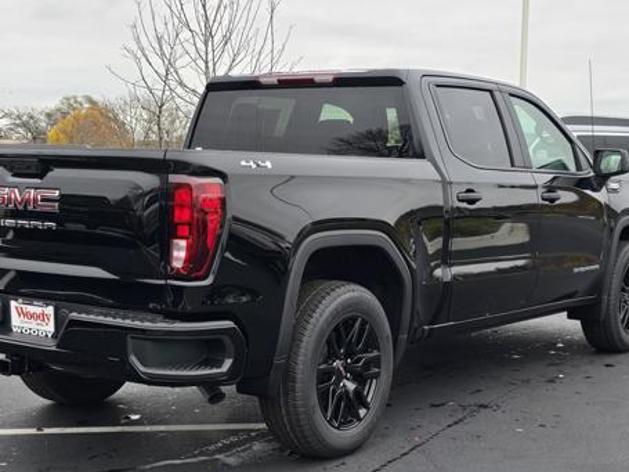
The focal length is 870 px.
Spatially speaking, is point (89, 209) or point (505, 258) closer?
point (89, 209)

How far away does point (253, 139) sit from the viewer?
5.30 m

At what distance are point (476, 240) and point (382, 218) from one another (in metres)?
0.90

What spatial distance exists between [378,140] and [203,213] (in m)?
1.71

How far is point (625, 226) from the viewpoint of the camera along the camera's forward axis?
656 centimetres

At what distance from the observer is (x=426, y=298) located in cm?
465

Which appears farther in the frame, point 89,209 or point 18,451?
point 18,451

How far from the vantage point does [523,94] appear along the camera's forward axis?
18.9 feet

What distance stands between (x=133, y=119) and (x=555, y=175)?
752 inches

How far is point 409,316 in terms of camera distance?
15.0ft

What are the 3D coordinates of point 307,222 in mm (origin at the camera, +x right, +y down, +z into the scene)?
(-31, -61, 3874)

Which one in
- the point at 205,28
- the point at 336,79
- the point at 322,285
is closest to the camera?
the point at 322,285

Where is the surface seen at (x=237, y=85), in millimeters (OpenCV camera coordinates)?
(-479, -932, 5388)

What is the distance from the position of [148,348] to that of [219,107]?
2.39 meters

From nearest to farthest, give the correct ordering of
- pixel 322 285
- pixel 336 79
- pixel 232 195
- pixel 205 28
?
1. pixel 232 195
2. pixel 322 285
3. pixel 336 79
4. pixel 205 28

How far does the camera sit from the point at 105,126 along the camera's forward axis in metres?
33.9

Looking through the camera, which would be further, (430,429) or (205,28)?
(205,28)

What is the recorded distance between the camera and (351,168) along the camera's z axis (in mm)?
4154

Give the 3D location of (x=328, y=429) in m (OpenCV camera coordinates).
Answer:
(0.06, 0.91, 4.08)

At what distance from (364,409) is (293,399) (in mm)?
591

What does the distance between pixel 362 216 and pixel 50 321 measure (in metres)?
1.51

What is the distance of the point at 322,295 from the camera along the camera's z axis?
13.4ft

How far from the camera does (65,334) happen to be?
11.7 ft
